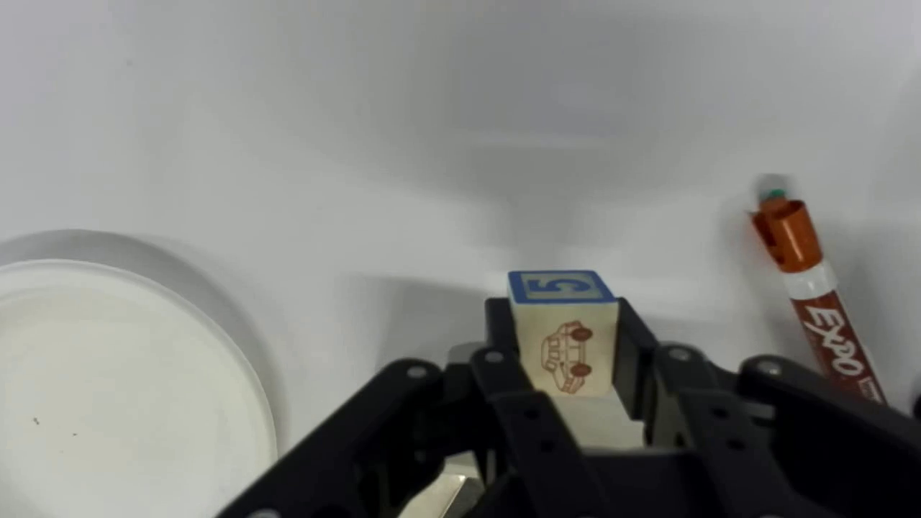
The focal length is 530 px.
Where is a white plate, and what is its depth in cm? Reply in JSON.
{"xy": [123, 389], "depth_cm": 21.7}
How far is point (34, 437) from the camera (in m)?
0.22
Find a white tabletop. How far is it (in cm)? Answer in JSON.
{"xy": [302, 144], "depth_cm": 19.6}
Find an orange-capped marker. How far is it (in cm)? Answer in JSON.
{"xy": [831, 326], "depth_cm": 19.7}
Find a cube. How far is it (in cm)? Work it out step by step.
Location: (568, 352)
Opposite edges: (563, 271), (563, 394)
Size in the image = 394 − 271 = 123 px
Real size ≈ 3.8 cm
Distance = focal length × real size ÷ size in the image = 530 × 3.8 ÷ 123 = 16.4 cm
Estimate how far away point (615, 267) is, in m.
0.21
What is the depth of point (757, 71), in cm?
18.9
